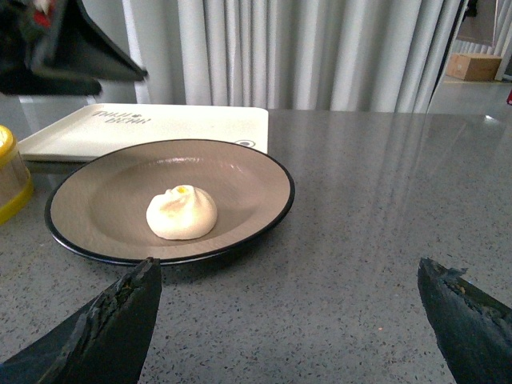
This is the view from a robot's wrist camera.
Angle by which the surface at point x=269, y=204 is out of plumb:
65 degrees
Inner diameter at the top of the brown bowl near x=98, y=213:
197mm
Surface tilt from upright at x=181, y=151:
51 degrees
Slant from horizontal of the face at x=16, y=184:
89 degrees
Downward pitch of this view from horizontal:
30 degrees
